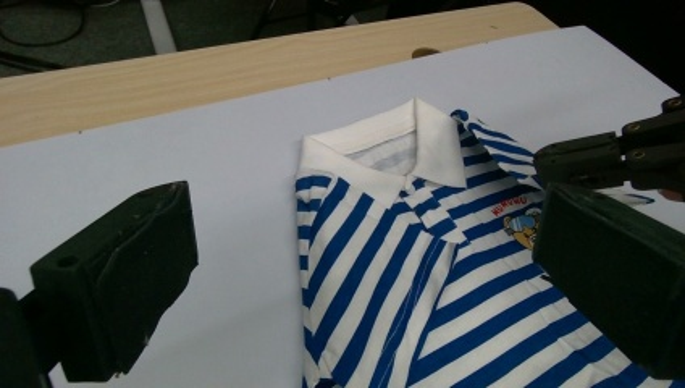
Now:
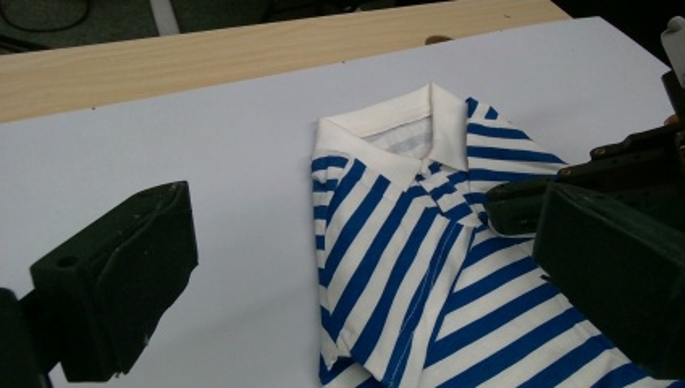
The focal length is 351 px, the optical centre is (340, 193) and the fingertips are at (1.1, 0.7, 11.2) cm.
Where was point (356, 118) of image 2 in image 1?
[340, 136]
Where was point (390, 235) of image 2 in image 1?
[372, 254]
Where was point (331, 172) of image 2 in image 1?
[315, 191]
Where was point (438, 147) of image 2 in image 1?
[422, 163]
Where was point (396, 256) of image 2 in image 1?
[379, 275]
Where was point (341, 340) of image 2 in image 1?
[323, 361]
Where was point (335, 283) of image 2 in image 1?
[317, 304]
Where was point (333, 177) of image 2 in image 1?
[316, 197]
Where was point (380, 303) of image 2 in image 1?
[362, 323]
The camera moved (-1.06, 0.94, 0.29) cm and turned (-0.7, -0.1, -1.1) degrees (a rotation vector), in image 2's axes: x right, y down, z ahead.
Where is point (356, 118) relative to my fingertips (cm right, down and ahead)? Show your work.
Same point in image 1: (340, 136)
Lens distortion: small
Without the rotation = (340, 136) rotated by (0.7, 0.1, 1.1) degrees = (342, 132)
Parallax in x = 342 - 356 = -14 px
Pixels from centre = 342 - 340 = 2 px
Depth = (focal length × move right - pixels from centre × move ahead) / parallax = (351 × (-1.06) - 2 × 0.29) / (-14) = (-372.06 - 0.58) / (-14) = -372.64 / (-14) = 26.6 cm
Right of the camera = (x - centre x) × depth / focal length = (356 - 340) × 26.6 / 351 = 1.2 cm
Down from the camera = (y - centre y) × depth / focal length = (118 - 193) × 26.6 / 351 = -5.7 cm
From the fingertips = (right, down, depth) - fingertips = (1.2, -5.7, 26.6) - (1.1, 0.7, 11.2) = (0.1, -6.4, 15.4) cm
Between the fingers? no
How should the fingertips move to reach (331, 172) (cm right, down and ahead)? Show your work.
Same point in image 1: (315, 191)
Lens distortion: small, but there's too little parallax to triangulate reliably
Depth ≈ 22.5 cm
Right of the camera = (x - centre x) × depth / focal length = (331 - 340) × 22.5 / 351 = -0.6 cm
Down from the camera = (y - centre y) × depth / focal length = (172 - 193) × 22.5 / 351 = -1.3 cm
From the fingertips = (right, down, depth) - fingertips = (-0.6, -1.3, 22.5) - (1.1, 0.7, 11.2) = (-1.7, -2.0, 11.3) cm
Between the fingers? no
